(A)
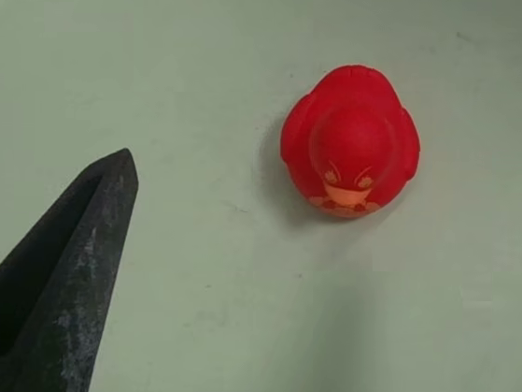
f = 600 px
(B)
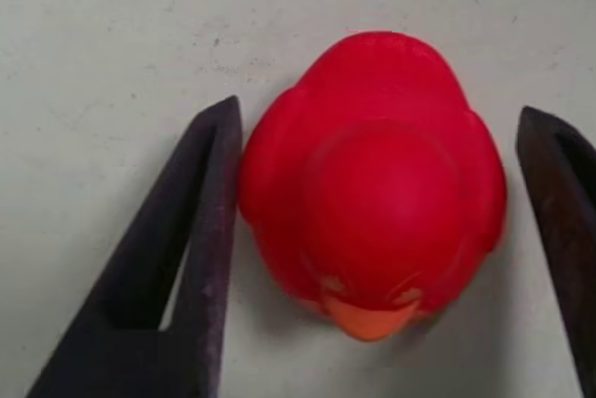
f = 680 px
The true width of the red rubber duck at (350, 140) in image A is 4 cm.
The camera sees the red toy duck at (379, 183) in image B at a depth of 10 cm.
